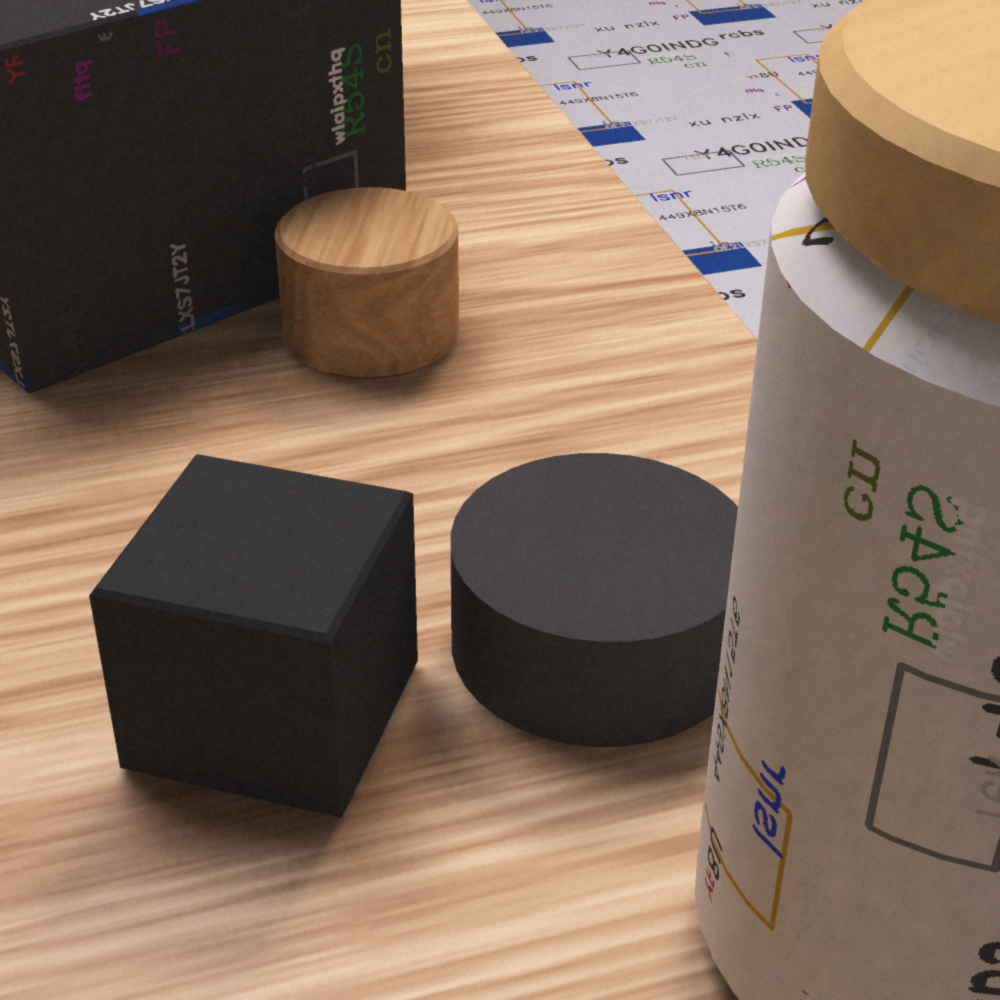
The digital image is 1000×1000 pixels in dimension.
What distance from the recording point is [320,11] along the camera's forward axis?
33.1 centimetres

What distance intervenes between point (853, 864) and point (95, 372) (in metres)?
0.207

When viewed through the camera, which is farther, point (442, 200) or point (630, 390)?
point (442, 200)

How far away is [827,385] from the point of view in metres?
0.154

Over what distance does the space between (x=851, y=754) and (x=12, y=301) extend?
0.668 ft

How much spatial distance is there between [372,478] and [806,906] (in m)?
0.142

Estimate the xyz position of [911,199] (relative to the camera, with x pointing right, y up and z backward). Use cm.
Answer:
(3.5, 2.5, -14.0)

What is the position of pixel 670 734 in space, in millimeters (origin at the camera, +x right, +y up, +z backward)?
(26, -36, -252)

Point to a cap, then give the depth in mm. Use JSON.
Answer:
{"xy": [592, 597], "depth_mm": 246}

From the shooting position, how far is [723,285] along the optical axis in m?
1.601

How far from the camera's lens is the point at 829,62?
152 millimetres

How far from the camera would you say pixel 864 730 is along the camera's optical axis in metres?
0.168

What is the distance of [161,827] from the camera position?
237mm

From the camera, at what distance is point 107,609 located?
22.6 cm

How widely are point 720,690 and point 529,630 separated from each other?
0.049 meters

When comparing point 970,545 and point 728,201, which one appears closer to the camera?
point 970,545

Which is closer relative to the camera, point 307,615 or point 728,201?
point 307,615

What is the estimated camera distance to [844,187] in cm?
14.8
